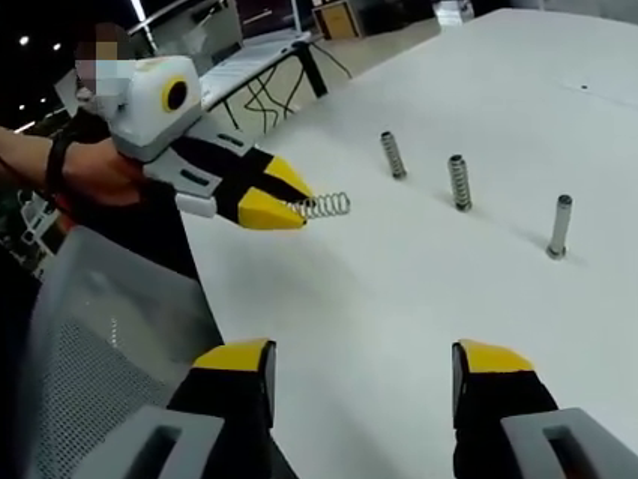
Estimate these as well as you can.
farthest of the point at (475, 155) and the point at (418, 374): the point at (475, 155)
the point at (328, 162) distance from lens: 44.1 centimetres
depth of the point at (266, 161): 24.5 centimetres
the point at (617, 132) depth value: 23.9 centimetres
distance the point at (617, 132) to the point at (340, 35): 526.0 centimetres
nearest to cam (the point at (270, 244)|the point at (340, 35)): the point at (270, 244)
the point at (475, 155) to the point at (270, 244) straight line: 25.9 centimetres
